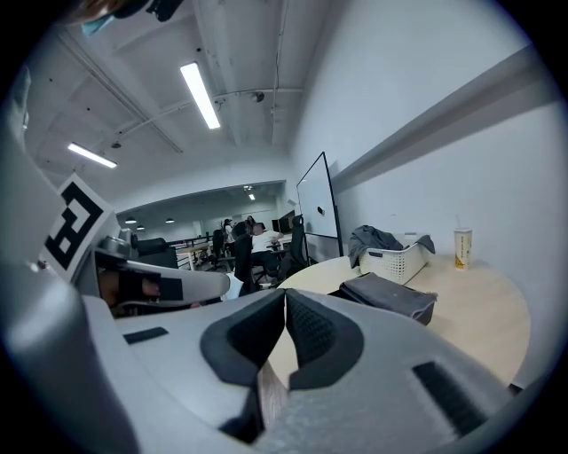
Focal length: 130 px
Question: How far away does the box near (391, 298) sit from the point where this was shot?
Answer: 25 cm

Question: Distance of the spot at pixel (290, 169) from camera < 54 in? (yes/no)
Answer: no

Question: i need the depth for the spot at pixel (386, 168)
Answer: 82 cm

